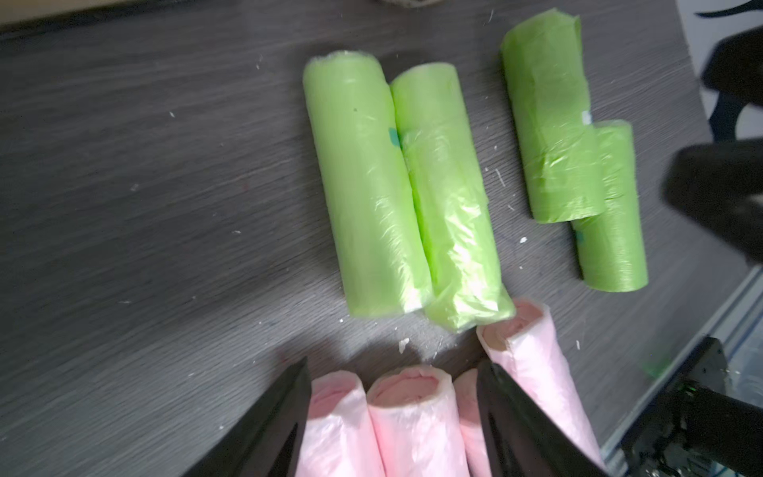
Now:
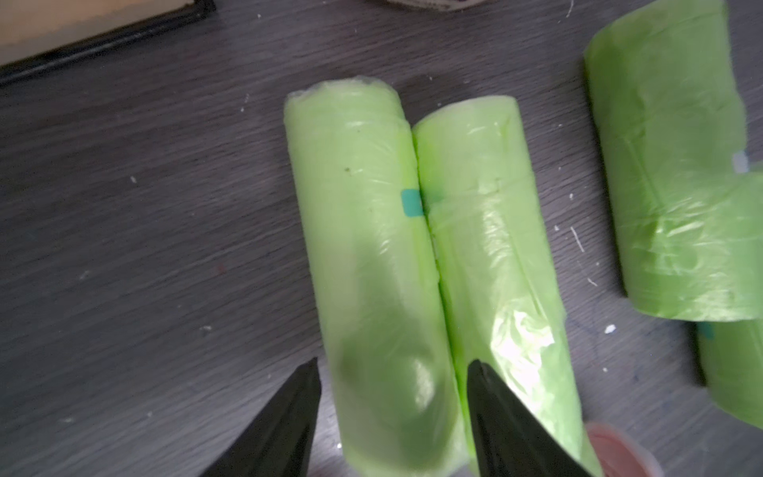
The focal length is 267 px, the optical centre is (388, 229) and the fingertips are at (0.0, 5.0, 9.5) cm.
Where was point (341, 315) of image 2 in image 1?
[347, 211]
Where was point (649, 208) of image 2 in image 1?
[540, 149]
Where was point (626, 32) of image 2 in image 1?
[522, 32]
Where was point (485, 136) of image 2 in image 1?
[436, 88]
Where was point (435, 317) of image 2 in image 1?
[410, 212]
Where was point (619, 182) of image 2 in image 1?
[523, 135]
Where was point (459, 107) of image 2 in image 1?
[419, 68]
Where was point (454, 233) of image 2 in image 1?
[420, 151]
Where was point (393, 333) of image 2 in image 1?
[384, 221]
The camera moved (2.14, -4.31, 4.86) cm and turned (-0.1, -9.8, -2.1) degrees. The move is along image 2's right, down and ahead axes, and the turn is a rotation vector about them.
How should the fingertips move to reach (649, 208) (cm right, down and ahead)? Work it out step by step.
In image 1: (540, 149)
Lens distortion: small, but non-square pixels can throw off triangulation
Depth by eye ~ 13.3 cm
Right of the camera = (x - centre x) * depth / focal length = (649 - 388) * 13.3 / 267 = 13.0 cm
Down from the camera = (y - centre y) * depth / focal length = (208 - 229) * 13.3 / 267 = -1.0 cm
From the fingertips = (right, down, depth) - fingertips = (13.0, -1.0, 13.3) - (0.0, 5.0, 9.5) = (13.0, -6.0, 3.8) cm
Between the fingers? no
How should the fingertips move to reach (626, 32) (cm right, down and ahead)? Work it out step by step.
In image 1: (522, 32)
Lens distortion: small
Without the rotation = (522, 32) rotated by (0.1, 9.8, 2.1) degrees = (594, 15)
Shift in x = 594 - 626 = -32 px
Pixels from centre = 594 - 388 = 206 px
Depth = (focal length * move right - pixels from centre * move ahead) / shift = (267 * 2.14 - 206 * 4.86) / (-32) = (571.38 - 1001.16) / (-32) = -429.78 / (-32) = 13.4 cm
Right of the camera ~ 12.0 cm
Down from the camera ~ -9.3 cm
From the fingertips = (right, down, depth) - fingertips = (12.0, -9.3, 13.4) - (0.0, 5.0, 9.5) = (12.0, -14.3, 3.9) cm
Between the fingers? no
